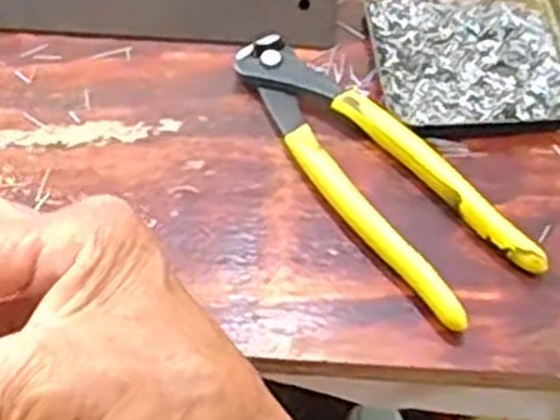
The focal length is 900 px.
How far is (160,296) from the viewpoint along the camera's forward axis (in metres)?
0.241

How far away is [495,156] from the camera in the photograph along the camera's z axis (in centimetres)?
40.9

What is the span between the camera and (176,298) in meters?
0.245

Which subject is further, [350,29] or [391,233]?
[350,29]

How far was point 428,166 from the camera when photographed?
39.3cm

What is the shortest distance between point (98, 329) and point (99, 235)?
27 millimetres

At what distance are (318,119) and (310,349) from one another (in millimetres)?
117

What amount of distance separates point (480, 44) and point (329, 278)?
15.1 centimetres

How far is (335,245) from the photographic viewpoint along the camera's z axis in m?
0.382

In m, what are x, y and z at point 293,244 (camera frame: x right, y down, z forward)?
(0.005, 0.015, 0.382)

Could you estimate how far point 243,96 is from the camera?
427mm

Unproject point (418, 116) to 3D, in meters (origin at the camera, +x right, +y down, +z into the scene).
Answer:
(0.063, -0.043, 0.414)

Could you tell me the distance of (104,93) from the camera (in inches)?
16.85

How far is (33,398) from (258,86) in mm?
241

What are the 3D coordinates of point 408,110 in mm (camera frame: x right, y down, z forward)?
(59, -46, 416)

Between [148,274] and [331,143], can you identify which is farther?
[331,143]

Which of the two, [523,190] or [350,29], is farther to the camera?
[350,29]

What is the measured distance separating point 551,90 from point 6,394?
0.998 feet

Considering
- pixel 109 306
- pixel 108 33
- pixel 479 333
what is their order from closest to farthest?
1. pixel 109 306
2. pixel 479 333
3. pixel 108 33

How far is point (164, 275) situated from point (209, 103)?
0.628 feet

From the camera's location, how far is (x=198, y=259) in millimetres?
375

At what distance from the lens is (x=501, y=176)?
403 mm

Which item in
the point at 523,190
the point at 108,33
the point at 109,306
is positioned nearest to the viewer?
the point at 109,306
